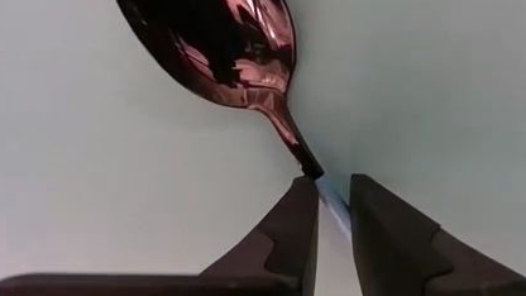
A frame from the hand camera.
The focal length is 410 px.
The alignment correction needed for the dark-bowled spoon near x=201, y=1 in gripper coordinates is 1.4 inches left and 1.9 inches up.
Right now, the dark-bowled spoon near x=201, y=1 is 2.4 inches from the gripper tips.
